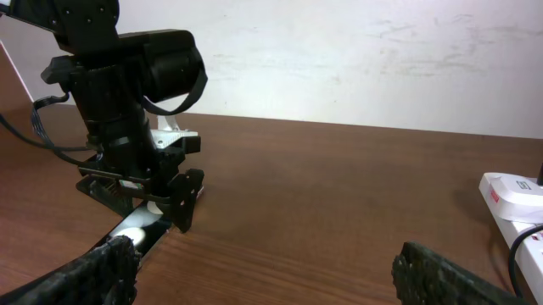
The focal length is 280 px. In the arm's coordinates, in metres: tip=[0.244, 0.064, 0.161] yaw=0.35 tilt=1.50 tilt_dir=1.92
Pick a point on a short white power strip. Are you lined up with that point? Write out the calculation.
Short white power strip: pixel (512, 228)
Spot straight below the gripper: below the picture
Error right in the picture ≈ 0.252 m
Error up in the picture ≈ 0.153 m
Picture right, in the arm's axes = (cos(yaw), sin(yaw)) = (cos(0.35), sin(0.35)) = (0.939, 0.343)
Picture up, in the arm's axes = (-sin(yaw), cos(yaw)) = (-0.343, 0.939)
Move = error right * picture right + error up * picture up = 0.252 * (0.939, 0.343) + 0.153 * (-0.343, 0.939) = (0.184, 0.230) m
New position = tip + move = (0.244, 0.064) + (0.184, 0.230) = (0.428, 0.294) m
Distance to move = sqrt(0.184^2 + 0.230^2) = 0.295 m
Lined up (within 0.02 m)? 0.295 >= 0.02, so no
